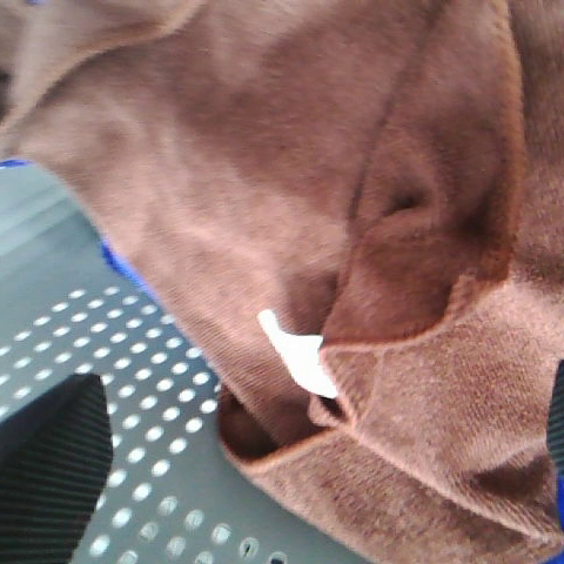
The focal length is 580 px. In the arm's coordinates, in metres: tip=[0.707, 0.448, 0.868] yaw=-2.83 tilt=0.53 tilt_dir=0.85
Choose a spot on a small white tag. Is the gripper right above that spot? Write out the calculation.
Small white tag: pixel (297, 353)
Where the gripper would land: (368, 336)
Gap right in the picture: about -0.025 m
Gap up in the picture: about -0.025 m
Picture right, in the arm's axes = (cos(yaw), sin(yaw)) = (cos(-2.83), sin(-2.83)) = (-0.952, -0.307)
Picture up, in the arm's axes = (-sin(yaw), cos(yaw)) = (0.307, -0.952)
Move = gap right * picture right + gap up * picture up = -0.025 * (-0.952, -0.307) + (-0.025) * (0.307, -0.952) = (0.016, 0.031) m
Goal = tip + move = (0.707, 0.448) + (0.016, 0.031) = (0.723, 0.479) m
Length of the move = sqrt(0.016^2 + 0.031^2) = 0.035 m
Lined up (within 0.02 m)? 0.035 >= 0.02, so no
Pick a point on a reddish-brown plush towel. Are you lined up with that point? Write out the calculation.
Reddish-brown plush towel: pixel (338, 212)
Where the gripper would land: (368, 336)
Gap right in the picture: about -0.024 m
Gap up in the picture: about 0.010 m
Picture right, in the arm's axes = (cos(yaw), sin(yaw)) = (cos(-2.83), sin(-2.83)) = (-0.952, -0.307)
Picture up, in the arm's axes = (-sin(yaw), cos(yaw)) = (0.307, -0.952)
Move = gap right * picture right + gap up * picture up = -0.024 * (-0.952, -0.307) + 0.010 * (0.307, -0.952) = (0.026, -0.002) m
Goal = tip + move = (0.707, 0.448) + (0.026, -0.002) = (0.733, 0.446) m
Length of the move = sqrt(0.026^2 + (-0.002)^2) = 0.026 m
Lined up (within 0.02 m)? 0.026 >= 0.02, so no
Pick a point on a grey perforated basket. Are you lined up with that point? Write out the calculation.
Grey perforated basket: pixel (159, 403)
Where the gripper would land: (368, 336)
Gap right in the picture: about -0.088 m
Gap up in the picture: about -0.085 m
Picture right, in the arm's axes = (cos(yaw), sin(yaw)) = (cos(-2.83), sin(-2.83)) = (-0.952, -0.307)
Picture up, in the arm's axes = (-sin(yaw), cos(yaw)) = (0.307, -0.952)
Move = gap right * picture right + gap up * picture up = -0.088 * (-0.952, -0.307) + (-0.085) * (0.307, -0.952) = (0.058, 0.108) m
Goal = tip + move = (0.707, 0.448) + (0.058, 0.108) = (0.765, 0.556) m
Length of the move = sqrt(0.058^2 + 0.108^2) = 0.123 m
Lined up (within 0.02 m)? 0.123 >= 0.02, so no
